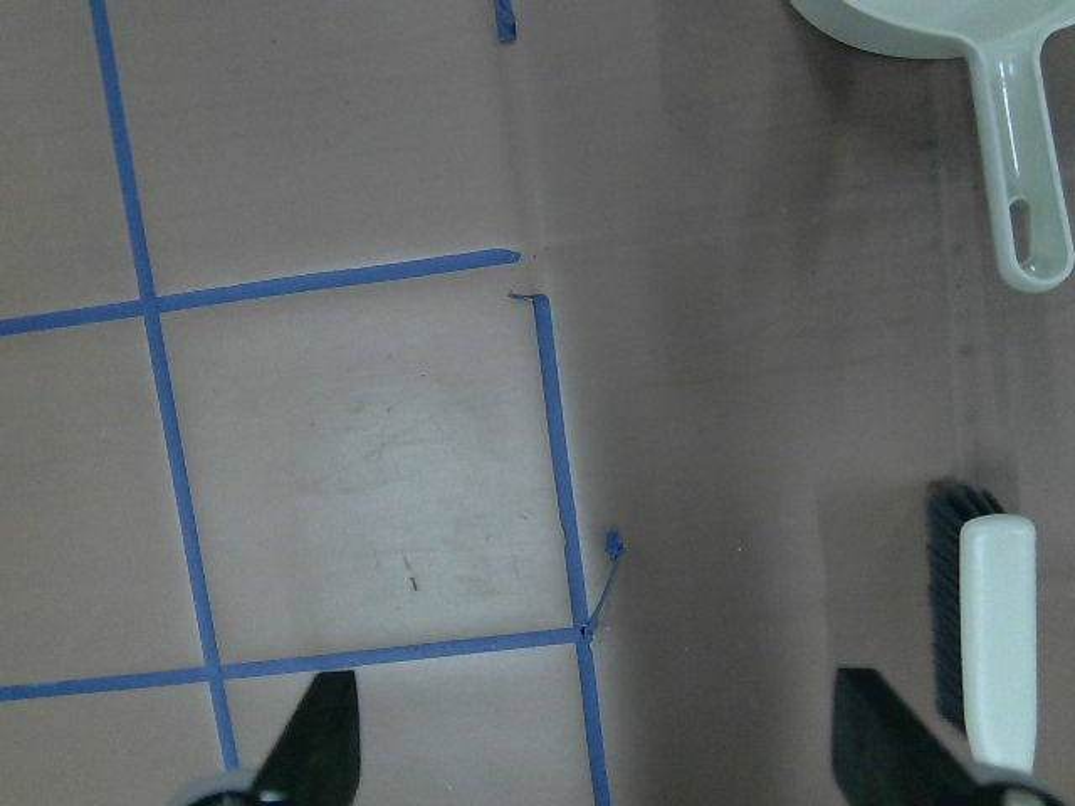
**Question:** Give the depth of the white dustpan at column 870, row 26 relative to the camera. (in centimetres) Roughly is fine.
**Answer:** 42 cm

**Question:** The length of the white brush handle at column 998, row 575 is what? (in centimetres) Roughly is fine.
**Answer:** 14 cm

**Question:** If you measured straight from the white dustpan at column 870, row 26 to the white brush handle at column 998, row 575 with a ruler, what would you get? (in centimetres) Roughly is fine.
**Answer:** 31 cm

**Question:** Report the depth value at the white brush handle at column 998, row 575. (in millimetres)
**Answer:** 419 mm

